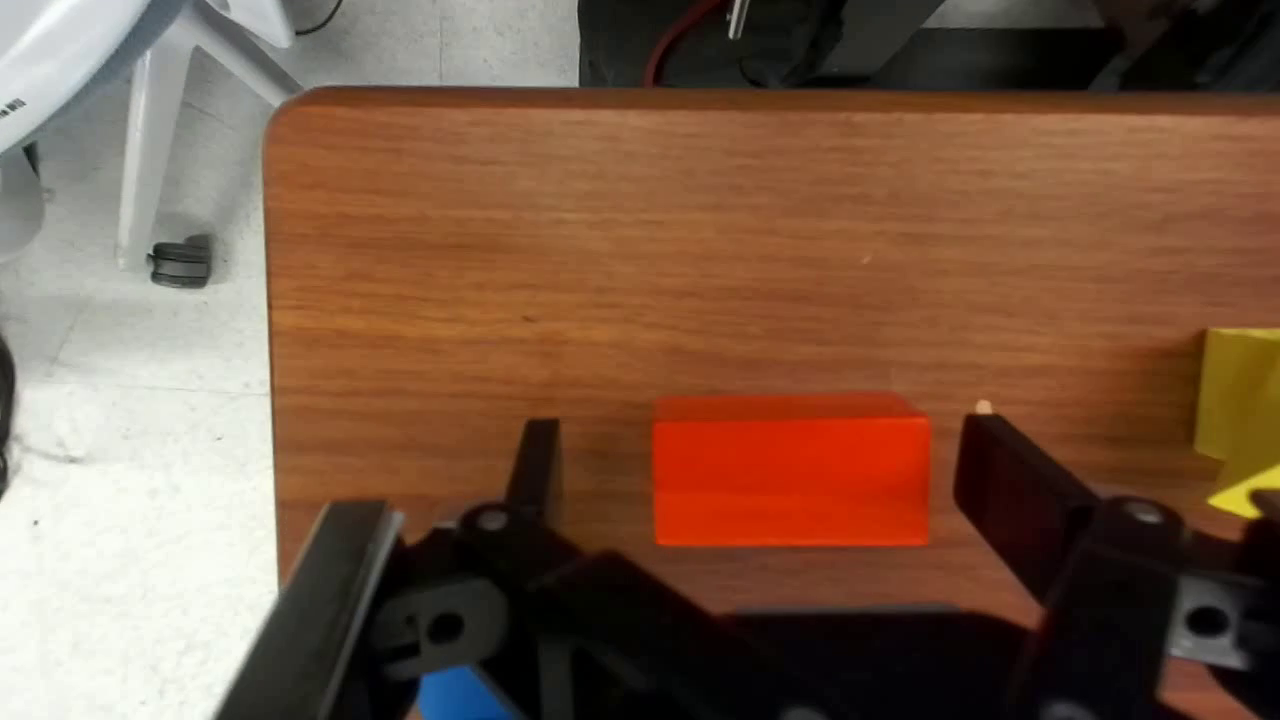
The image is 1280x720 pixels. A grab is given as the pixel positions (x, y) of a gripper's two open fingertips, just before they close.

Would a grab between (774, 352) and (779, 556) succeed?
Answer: Yes

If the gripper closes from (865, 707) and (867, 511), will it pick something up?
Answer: No

